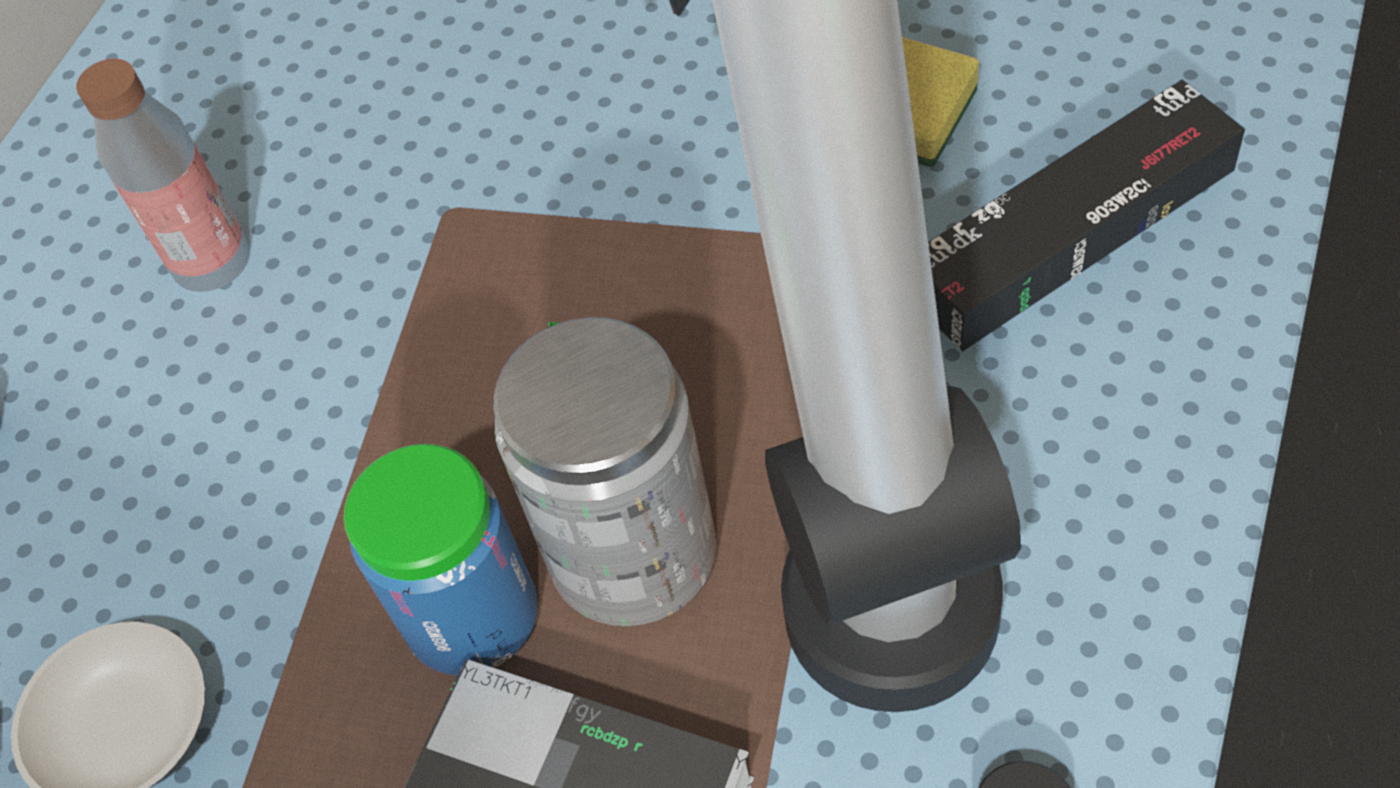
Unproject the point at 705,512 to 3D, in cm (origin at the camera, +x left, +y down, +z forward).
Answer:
(-0.3, 5.5, 74.9)

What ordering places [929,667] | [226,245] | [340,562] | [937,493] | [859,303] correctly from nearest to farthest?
1. [859,303]
2. [937,493]
3. [929,667]
4. [340,562]
5. [226,245]

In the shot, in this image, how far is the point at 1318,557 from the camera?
4.949 ft

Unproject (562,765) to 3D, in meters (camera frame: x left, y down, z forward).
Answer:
(0.060, 0.163, 0.708)

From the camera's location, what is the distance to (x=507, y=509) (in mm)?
820

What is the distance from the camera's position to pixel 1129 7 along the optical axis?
963mm

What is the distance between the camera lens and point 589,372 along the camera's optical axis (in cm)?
67.9

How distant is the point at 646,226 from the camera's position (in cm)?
91.0

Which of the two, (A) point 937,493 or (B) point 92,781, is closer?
(A) point 937,493

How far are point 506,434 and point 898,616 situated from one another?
187mm

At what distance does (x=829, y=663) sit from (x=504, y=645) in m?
0.154

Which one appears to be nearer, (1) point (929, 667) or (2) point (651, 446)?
(2) point (651, 446)

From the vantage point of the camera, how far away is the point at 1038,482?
0.797m

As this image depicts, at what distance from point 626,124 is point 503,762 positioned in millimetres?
405

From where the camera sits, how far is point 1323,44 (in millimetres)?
931

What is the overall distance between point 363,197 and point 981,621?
448 mm

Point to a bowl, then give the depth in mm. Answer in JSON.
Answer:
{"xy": [109, 710], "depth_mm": 778}

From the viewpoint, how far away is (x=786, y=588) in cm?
74.2
